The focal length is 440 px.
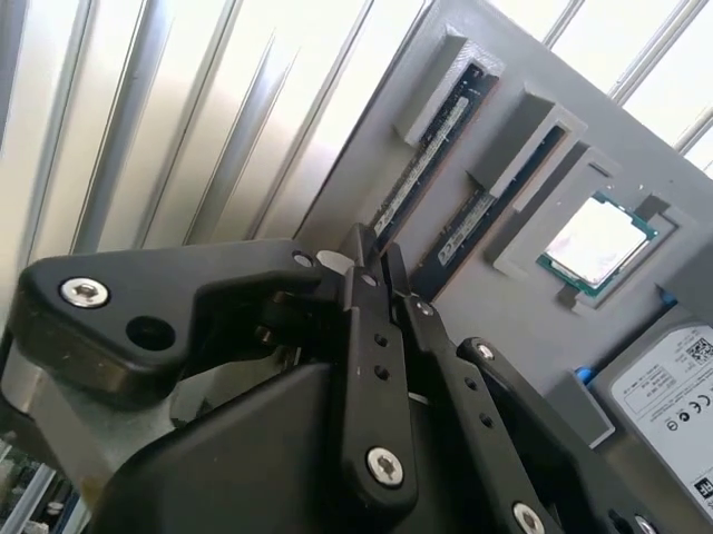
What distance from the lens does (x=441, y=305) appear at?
202mm

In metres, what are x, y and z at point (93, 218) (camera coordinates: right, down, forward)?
(-0.104, -0.019, 0.174)

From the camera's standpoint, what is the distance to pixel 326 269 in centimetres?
12.9

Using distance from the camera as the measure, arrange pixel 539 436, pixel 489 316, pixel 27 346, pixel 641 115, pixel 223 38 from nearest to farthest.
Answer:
pixel 27 346 → pixel 539 436 → pixel 223 38 → pixel 641 115 → pixel 489 316

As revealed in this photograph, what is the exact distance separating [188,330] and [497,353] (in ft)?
0.287

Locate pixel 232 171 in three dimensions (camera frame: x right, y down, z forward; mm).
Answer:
(-47, -36, 169)

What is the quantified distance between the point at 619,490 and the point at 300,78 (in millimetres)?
148

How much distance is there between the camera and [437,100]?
0.133 meters

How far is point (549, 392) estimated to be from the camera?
23.4 cm

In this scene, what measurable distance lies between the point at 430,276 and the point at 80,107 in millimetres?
143

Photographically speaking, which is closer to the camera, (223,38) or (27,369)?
(27,369)

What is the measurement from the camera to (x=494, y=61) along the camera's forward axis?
0.425 ft

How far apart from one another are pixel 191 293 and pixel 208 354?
0.082 ft

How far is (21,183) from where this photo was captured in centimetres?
16.5

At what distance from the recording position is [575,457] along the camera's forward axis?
0.089m

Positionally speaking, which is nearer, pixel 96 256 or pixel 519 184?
pixel 96 256

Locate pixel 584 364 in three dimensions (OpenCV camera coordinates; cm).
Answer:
(11.9, 5.1, 22.8)

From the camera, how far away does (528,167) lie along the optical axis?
14.9 cm

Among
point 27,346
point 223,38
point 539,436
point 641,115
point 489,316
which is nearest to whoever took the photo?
point 27,346

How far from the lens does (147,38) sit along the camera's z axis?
0.145 metres

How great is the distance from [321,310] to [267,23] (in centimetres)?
9.9

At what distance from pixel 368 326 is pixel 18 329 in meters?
0.063
